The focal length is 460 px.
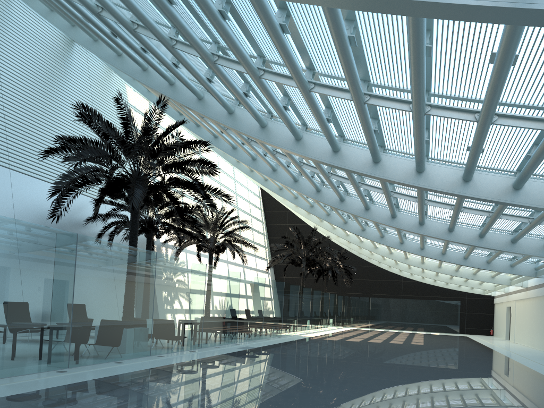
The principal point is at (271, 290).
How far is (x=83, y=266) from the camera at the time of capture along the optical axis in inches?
366

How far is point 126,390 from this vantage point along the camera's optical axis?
7.37m

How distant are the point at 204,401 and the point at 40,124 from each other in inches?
619

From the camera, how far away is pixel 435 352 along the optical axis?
18.3 m

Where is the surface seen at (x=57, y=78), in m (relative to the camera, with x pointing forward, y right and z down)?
(19.21, -8.89, -8.79)

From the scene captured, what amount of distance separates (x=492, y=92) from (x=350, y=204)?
35.1ft

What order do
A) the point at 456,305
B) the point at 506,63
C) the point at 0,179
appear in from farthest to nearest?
the point at 456,305 > the point at 0,179 > the point at 506,63

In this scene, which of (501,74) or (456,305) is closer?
(501,74)

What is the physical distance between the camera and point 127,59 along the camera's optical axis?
12.4 m

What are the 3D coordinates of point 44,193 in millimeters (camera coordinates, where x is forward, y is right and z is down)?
(17331, -8498, -3633)

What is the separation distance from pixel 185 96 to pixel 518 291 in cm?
2392

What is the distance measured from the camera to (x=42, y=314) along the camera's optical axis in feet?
27.4

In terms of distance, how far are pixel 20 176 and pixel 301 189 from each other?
9998 millimetres

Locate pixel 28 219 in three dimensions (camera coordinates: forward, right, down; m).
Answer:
(16.37, -8.59, -2.49)

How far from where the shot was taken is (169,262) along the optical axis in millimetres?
12388

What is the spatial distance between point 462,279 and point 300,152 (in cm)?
2490

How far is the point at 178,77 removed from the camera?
34.5 feet

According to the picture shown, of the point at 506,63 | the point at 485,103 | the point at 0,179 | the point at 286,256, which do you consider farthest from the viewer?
the point at 286,256

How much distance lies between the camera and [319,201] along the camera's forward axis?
1679 cm

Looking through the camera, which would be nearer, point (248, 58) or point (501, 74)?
point (501, 74)

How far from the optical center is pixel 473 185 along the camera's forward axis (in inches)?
375

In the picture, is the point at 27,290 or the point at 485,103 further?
the point at 27,290

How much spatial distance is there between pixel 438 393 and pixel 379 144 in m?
5.39
